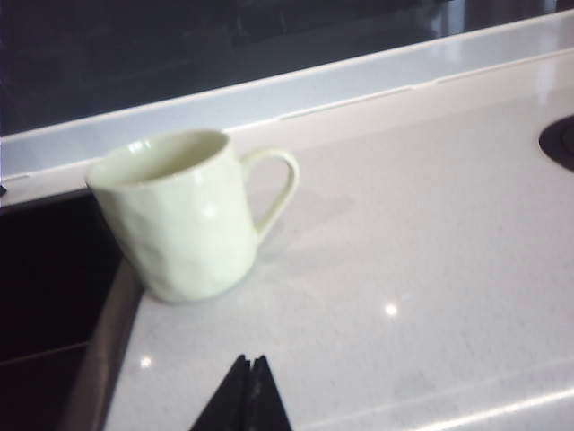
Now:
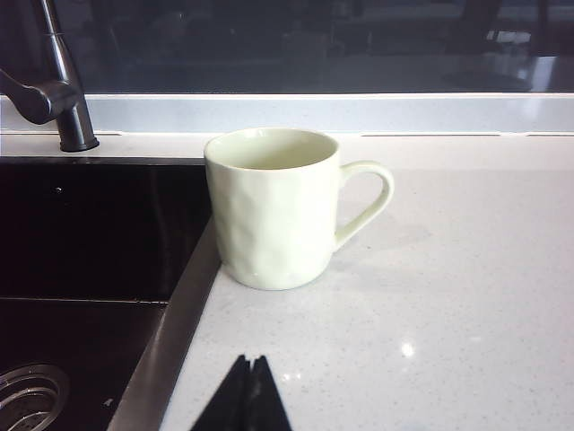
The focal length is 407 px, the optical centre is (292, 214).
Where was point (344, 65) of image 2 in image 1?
[244, 53]
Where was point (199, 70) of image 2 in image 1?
[96, 89]
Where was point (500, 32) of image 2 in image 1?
out of view
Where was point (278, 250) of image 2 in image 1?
[191, 259]
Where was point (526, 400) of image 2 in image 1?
[459, 346]
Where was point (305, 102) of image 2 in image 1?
[214, 98]
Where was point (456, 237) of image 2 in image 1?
[379, 199]
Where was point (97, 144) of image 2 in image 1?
[4, 191]
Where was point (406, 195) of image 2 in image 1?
[328, 168]
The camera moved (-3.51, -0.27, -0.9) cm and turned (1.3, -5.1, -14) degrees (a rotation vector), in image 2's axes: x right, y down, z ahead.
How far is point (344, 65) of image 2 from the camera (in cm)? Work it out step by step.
Match in image 1: (244, 53)
Lens distortion: small
Corrected for the turn = (244, 53) rotated by (-1.3, 5.1, 14) degrees = (319, 61)
Shift in x = 319 - 344 = -25 px
Pixels from centre = 319 - 292 = 27 px
Depth = (focal length * move right - pixels from centre * move ahead) / shift = (407 * (-3.51) - 27 * (-0.9)) / (-25) = (-1428.57 - (-24.3)) / (-25) = -1404.27 / (-25) = 56.2 cm
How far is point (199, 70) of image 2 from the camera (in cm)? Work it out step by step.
Match in image 1: (96, 89)
Lens distortion: small
Corrected for the turn = (96, 89) rotated by (-1.3, 5.1, 14) degrees = (173, 66)
Shift in x = 173 - 199 = -26 px
Pixels from centre = 173 - 292 = -119 px
Depth = (focal length * move right - pixels from centre * move ahead) / shift = (407 * (-3.51) - (-119) * (-0.9)) / (-26) = (-1428.57 - 107.1) / (-26) = -1535.67 / (-26) = 59.1 cm
